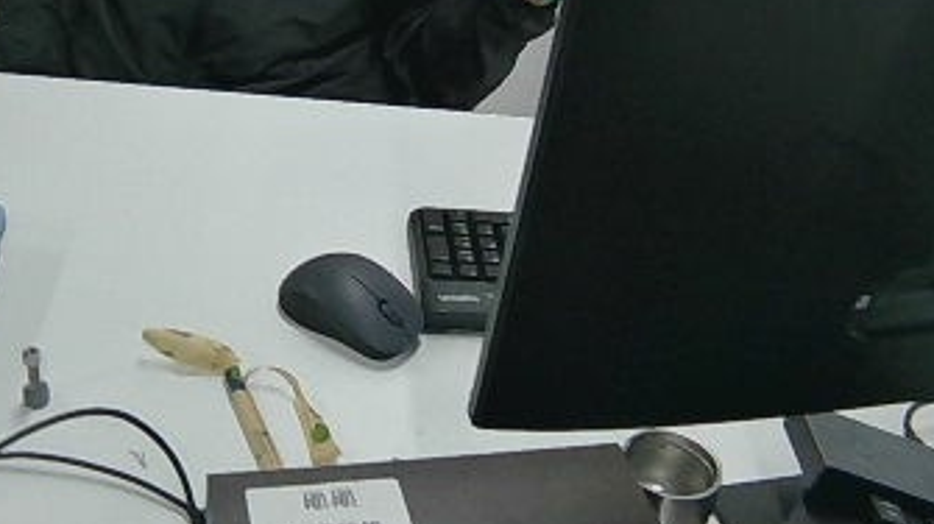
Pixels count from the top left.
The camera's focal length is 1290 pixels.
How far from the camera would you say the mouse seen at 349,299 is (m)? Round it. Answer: 0.87
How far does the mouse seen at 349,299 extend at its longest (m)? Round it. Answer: 0.10
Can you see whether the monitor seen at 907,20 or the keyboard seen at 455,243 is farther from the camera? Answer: keyboard
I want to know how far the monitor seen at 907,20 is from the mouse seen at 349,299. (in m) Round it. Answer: 0.44
